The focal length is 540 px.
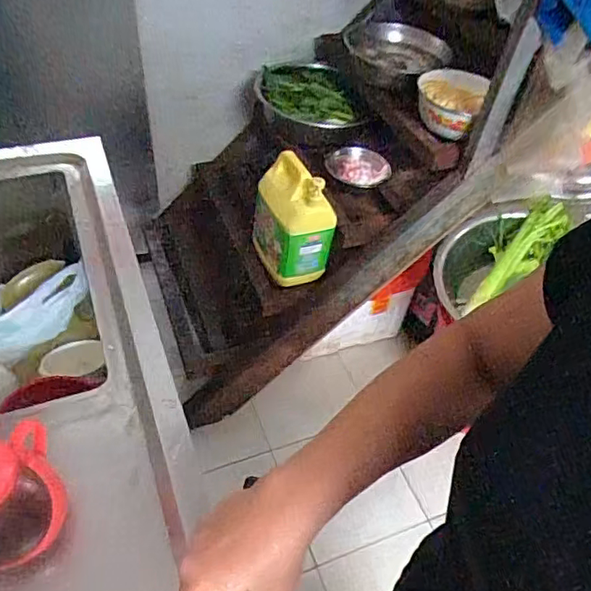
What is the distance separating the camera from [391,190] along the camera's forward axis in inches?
52.84

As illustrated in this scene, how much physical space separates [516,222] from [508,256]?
0.101 metres

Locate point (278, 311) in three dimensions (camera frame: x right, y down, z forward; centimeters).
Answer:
(-4.4, 4.0, 138.4)

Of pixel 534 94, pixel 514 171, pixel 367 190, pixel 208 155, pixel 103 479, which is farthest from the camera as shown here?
pixel 208 155

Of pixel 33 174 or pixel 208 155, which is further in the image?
pixel 208 155

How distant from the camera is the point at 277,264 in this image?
130.6 centimetres

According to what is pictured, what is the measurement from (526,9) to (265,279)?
79.6cm

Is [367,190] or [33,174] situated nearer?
[33,174]

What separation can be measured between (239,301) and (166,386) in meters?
0.291

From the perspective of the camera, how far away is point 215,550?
36.7 cm

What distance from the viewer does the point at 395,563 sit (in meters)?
1.204

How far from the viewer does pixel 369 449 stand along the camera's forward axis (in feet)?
1.276

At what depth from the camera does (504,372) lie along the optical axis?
40.4cm

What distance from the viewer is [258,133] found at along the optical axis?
1.568m

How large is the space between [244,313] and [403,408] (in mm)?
1002

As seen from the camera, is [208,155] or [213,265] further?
[208,155]

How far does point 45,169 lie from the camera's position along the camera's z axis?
37.70 inches

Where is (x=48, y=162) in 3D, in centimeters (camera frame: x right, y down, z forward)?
(-44.2, -23.8, 96.4)

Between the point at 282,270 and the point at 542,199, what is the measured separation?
2.253ft

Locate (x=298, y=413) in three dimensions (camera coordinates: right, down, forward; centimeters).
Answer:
(0.7, 33.5, 153.2)

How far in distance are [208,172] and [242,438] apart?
2.871 ft

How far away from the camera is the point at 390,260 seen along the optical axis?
4.197ft

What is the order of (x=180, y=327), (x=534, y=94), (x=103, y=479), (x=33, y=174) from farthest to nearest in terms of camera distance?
(x=180, y=327) > (x=534, y=94) > (x=33, y=174) > (x=103, y=479)
